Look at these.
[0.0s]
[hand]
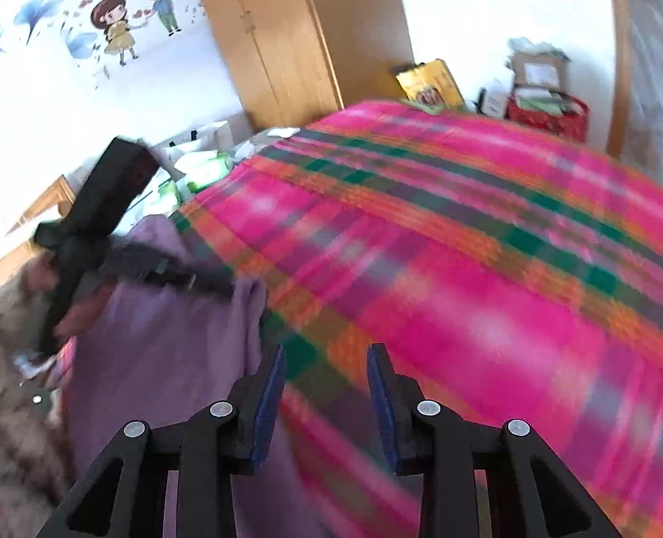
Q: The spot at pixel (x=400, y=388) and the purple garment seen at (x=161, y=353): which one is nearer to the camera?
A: The closer one is the spot at pixel (x=400, y=388).
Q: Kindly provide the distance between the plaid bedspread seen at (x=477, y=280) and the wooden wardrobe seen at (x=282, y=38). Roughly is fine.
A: Best guess: 122 centimeters.
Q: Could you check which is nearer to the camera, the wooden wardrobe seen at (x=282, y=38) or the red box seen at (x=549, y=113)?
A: The red box, by the look of it.
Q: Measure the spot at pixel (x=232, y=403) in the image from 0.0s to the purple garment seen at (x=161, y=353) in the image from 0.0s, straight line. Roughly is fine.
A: It comes to 19 centimeters.
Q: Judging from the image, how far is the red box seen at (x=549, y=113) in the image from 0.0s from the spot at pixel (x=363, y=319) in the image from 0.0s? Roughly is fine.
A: Around 99 centimeters, point to point.
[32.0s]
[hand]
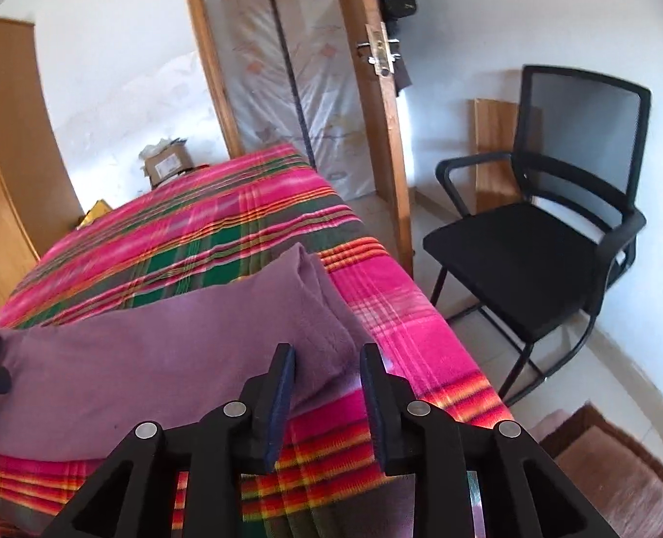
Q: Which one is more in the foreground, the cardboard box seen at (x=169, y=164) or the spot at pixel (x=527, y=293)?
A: The spot at pixel (x=527, y=293), it seems.
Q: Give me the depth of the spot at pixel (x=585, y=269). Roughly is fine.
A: That's 56 centimeters.
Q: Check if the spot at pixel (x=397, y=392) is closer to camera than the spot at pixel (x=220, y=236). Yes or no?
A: Yes
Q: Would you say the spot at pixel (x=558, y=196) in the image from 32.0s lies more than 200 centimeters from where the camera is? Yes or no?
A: No
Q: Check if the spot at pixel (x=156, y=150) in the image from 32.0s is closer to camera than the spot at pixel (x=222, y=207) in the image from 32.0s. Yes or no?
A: No
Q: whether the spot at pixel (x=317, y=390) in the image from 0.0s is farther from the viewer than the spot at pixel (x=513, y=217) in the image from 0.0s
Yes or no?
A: No
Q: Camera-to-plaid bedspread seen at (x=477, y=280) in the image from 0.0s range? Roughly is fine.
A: 21 centimeters from the camera.
